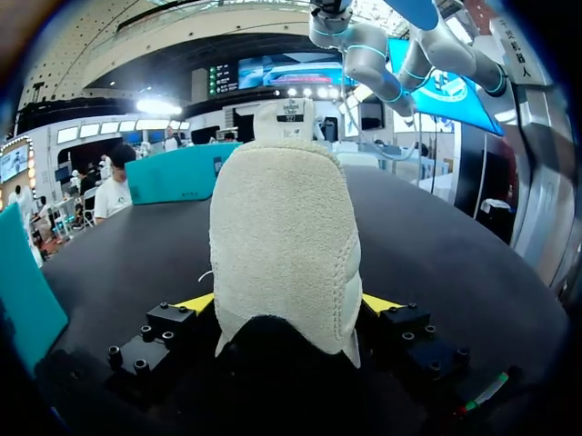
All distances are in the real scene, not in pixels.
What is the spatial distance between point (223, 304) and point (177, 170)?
461 millimetres

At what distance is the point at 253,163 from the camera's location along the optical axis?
0.218ft

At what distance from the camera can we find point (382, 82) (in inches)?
14.49

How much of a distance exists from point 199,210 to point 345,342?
15.48 inches

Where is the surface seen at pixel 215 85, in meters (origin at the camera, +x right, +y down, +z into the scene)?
(-2.432, -4.485, 4.789)

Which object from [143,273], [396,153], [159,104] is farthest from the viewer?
[159,104]

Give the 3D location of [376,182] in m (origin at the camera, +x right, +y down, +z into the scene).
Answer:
(0.293, -0.137, 0.595)

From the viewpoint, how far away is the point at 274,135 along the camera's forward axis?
0.627 ft

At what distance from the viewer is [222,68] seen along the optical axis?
452.0cm

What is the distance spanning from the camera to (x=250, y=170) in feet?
0.218

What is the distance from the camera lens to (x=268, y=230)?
6.5 centimetres

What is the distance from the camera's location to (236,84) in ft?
15.725

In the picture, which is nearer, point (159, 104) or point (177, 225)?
point (177, 225)

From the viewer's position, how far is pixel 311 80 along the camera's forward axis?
15.206 feet

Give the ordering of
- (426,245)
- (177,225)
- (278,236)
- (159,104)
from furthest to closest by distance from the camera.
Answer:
(159,104)
(177,225)
(426,245)
(278,236)

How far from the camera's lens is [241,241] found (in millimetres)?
66

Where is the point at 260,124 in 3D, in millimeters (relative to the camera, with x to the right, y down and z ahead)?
(-32, -109, 194)

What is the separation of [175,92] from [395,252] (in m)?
7.431

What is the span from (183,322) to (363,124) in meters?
6.022

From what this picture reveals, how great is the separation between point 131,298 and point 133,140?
7.116 metres

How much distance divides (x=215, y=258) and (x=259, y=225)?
0.078ft

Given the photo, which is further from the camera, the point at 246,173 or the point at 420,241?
the point at 420,241

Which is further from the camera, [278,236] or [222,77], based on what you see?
[222,77]
